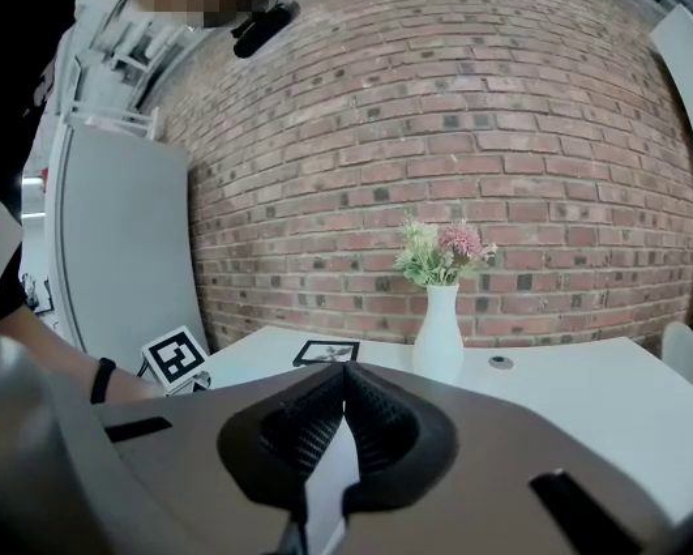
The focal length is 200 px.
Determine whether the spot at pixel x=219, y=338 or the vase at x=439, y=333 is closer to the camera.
vase at x=439, y=333
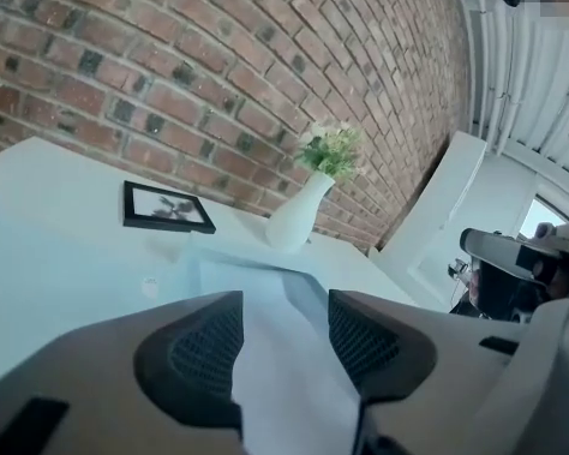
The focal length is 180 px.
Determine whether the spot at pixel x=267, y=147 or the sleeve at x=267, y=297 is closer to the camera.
sleeve at x=267, y=297
